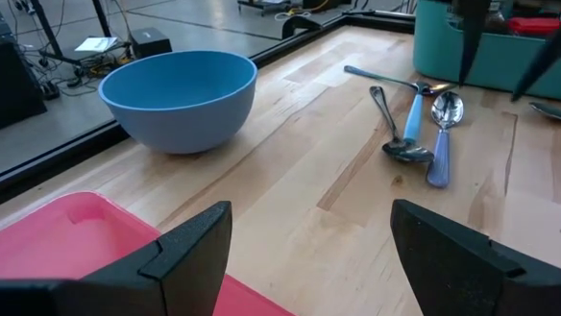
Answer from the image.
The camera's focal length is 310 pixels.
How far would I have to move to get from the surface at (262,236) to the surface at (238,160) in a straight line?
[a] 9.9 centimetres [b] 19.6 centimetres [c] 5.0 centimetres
[a]

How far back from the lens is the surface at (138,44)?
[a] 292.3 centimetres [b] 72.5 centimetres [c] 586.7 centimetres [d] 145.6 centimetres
[a]

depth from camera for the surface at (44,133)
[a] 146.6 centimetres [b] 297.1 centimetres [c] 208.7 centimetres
[c]

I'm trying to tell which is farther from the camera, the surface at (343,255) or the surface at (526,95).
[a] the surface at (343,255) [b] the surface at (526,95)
[b]

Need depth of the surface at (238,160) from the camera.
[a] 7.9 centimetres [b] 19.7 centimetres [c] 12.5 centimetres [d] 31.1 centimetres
[d]

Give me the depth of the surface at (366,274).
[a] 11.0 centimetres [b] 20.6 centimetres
[b]

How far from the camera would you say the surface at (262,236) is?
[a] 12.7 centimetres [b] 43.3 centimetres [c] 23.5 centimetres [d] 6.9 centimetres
[c]

